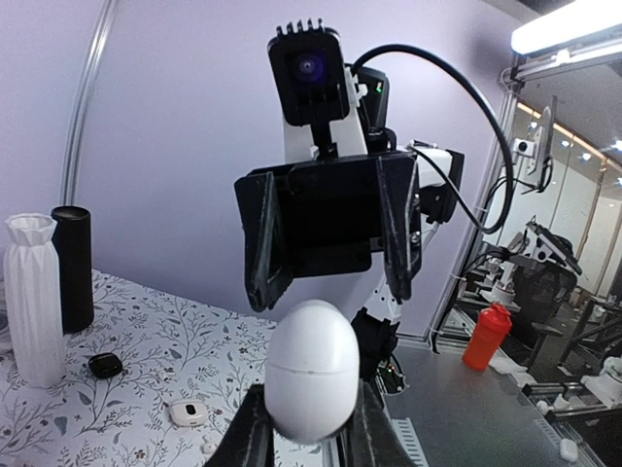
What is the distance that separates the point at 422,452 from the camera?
16.85 inches

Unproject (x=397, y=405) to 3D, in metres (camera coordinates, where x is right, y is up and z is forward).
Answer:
(0.168, -0.328, 0.545)

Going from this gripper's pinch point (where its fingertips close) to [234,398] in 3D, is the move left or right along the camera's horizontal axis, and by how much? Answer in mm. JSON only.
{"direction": "left", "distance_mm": 117}

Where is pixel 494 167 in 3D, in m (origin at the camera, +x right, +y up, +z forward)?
(0.458, 0.151, 0.720)

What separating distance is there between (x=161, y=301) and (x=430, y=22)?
2.951 feet

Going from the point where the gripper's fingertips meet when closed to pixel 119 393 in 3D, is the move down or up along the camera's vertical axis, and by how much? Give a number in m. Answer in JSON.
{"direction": "down", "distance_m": 0.189}

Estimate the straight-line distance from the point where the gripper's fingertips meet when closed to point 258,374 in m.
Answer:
0.507

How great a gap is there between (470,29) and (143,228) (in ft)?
3.104

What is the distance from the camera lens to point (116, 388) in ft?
1.305

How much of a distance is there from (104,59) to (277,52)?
2.574 ft

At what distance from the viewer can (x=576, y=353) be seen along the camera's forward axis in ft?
7.801

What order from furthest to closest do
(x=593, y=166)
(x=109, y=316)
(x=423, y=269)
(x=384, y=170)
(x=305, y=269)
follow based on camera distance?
(x=593, y=166) > (x=423, y=269) > (x=109, y=316) > (x=305, y=269) > (x=384, y=170)

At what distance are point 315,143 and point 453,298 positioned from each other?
755mm

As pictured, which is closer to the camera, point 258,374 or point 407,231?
point 407,231

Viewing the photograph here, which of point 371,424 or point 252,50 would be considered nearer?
point 371,424

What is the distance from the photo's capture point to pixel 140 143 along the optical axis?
0.698 metres

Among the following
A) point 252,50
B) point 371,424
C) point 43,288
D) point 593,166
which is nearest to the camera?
point 371,424

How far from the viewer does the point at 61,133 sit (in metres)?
0.629

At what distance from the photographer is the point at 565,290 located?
5.519 feet

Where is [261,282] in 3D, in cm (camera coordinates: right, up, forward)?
(-1.8, -2.1, 12.6)

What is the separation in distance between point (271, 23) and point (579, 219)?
177.88 inches

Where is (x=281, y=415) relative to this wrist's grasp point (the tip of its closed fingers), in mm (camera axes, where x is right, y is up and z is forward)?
(-7, 8, -25)

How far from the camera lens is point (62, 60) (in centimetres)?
53.9

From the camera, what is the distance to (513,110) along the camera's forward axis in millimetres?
688

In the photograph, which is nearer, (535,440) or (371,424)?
(371,424)

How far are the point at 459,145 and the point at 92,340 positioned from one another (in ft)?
2.859

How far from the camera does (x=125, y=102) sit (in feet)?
2.213
